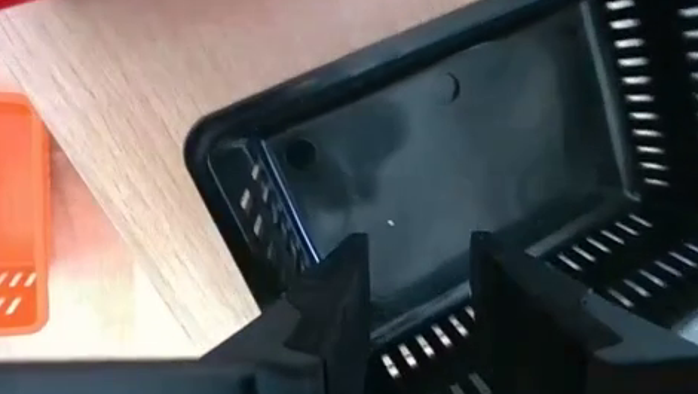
Between the spot at (98, 155) and the spot at (21, 202), the one lying at greater depth is the spot at (21, 202).
Between the spot at (355, 298) and the spot at (140, 84), the one lying at greater depth is the spot at (140, 84).
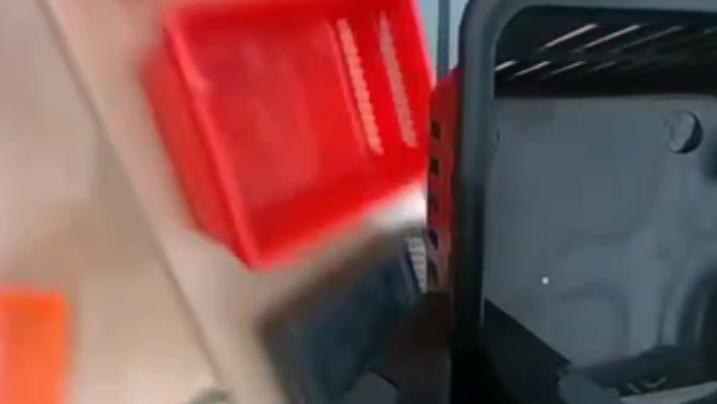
Between the spot at (477, 252) and the red basket @ (292, 118), the one lying at greater depth is the red basket @ (292, 118).
Between the spot at (297, 38) and the spot at (151, 8), the one lying at greater depth is the spot at (297, 38).
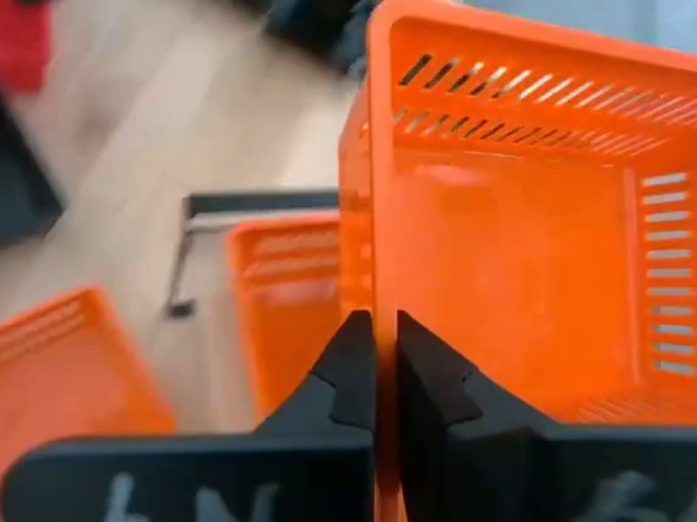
Between the orange basket @ (553, 247) and the spot at (408, 379), the one lying at greater depth is the orange basket @ (553, 247).
Between the spot at (568, 338) and the spot at (481, 451), the one lying at greater depth is the spot at (568, 338).
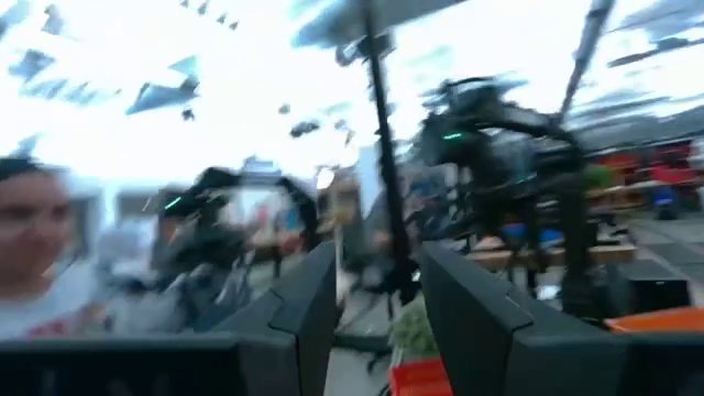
Between the spot at (301, 314) and the spot at (503, 67), the one lying at greater depth is the spot at (503, 67).
Between the spot at (275, 308) and the spot at (188, 118), the one lying at greater depth is the spot at (188, 118).
